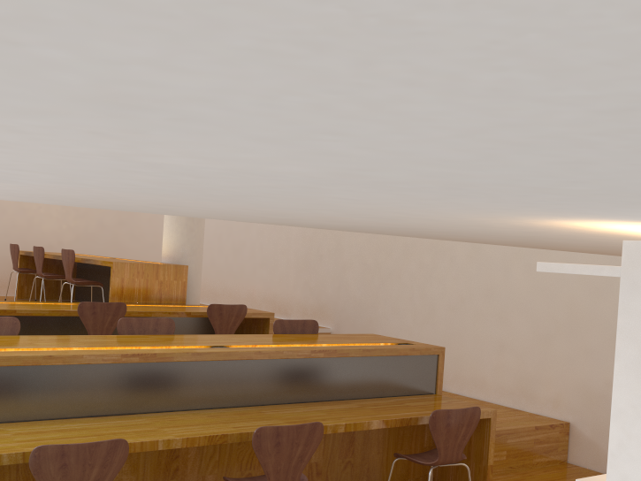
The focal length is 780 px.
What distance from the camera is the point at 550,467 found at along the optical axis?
586 cm

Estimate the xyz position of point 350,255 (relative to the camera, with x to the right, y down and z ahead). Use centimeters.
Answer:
(32, 16, 842)

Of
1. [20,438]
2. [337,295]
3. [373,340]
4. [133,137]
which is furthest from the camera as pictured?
[337,295]

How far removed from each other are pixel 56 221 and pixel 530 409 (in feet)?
22.5

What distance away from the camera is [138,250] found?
11.2 meters

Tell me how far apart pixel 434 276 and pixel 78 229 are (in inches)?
216

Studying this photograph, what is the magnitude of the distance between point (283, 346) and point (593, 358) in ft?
8.48

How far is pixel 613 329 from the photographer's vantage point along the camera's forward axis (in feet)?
19.1

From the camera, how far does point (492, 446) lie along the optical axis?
476cm

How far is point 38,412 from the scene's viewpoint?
3.68 metres

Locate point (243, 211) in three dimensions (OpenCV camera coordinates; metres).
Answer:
(-0.16, -0.06, 1.60)

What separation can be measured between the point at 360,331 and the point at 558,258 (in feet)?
8.44

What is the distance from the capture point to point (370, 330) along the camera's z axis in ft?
26.5

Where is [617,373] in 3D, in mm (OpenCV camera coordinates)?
(436, 195, 1148)

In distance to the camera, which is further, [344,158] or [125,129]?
[344,158]

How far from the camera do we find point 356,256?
8333mm

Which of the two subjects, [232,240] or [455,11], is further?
[232,240]

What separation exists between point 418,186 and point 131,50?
0.53 meters

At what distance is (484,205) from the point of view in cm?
103

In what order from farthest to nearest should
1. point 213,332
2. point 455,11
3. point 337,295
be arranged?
point 337,295 → point 213,332 → point 455,11

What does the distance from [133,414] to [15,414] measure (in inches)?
23.2

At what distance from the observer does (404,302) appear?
7.68 meters

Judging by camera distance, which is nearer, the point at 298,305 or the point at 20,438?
the point at 20,438
